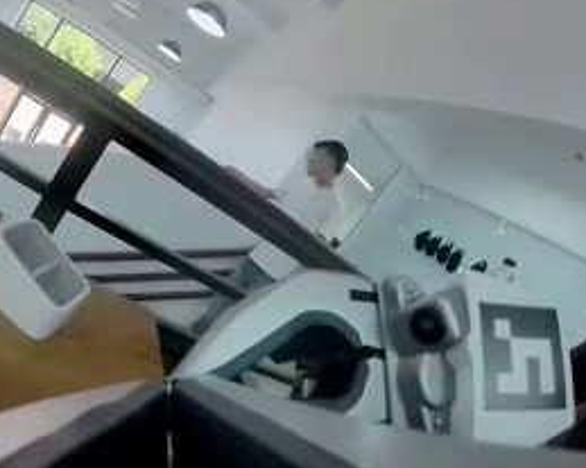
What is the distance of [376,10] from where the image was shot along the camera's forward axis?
3.333 m

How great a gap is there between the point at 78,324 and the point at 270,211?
468 millimetres

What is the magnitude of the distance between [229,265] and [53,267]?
228.5cm

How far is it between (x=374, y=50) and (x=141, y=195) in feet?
8.135

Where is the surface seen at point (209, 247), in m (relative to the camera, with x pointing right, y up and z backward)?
(-0.606, -0.105, -2.476)

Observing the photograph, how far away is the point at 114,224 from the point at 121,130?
0.709 ft

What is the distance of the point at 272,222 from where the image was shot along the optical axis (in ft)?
2.504

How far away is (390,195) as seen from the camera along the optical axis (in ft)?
13.822

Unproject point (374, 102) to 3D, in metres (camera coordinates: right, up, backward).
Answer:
(0.719, 1.073, -2.868)

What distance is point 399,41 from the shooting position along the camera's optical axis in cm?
281.9

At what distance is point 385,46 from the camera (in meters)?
2.930

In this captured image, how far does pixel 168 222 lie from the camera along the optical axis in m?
2.187

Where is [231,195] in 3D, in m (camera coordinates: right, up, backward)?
(-0.122, 0.079, -0.690)

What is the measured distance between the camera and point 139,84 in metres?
5.533

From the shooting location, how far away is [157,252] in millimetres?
716

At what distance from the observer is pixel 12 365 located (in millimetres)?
261

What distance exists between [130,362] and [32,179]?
16.49 inches
